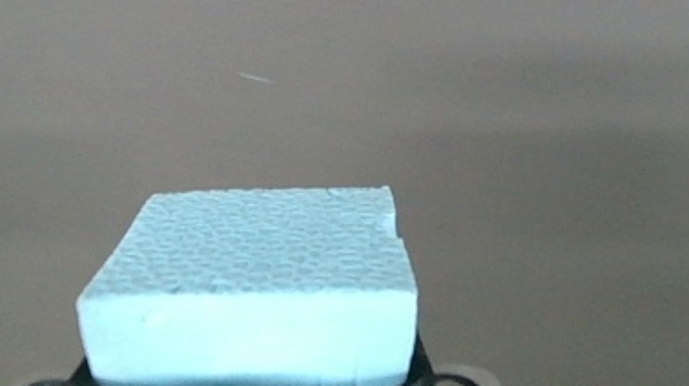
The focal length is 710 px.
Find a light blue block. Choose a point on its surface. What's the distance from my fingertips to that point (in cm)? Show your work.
Where the fingertips would meet: at (267, 362), depth ≈ 16.4 cm
Light blue block: at (246, 319), depth ≈ 11.1 cm
Forward = object depth − fingertip depth = 11.1 − 16.4 = -5.3 cm
Right of the fingertips ≈ 0.0 cm
Down from the fingertips ≈ -2.7 cm
Distance = √(forward² + right² + down²) = √((-5.3)² + 0.0² + (-2.7)²) = 5.9 cm
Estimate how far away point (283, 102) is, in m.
0.458
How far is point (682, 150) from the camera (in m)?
0.450
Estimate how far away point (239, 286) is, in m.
0.112
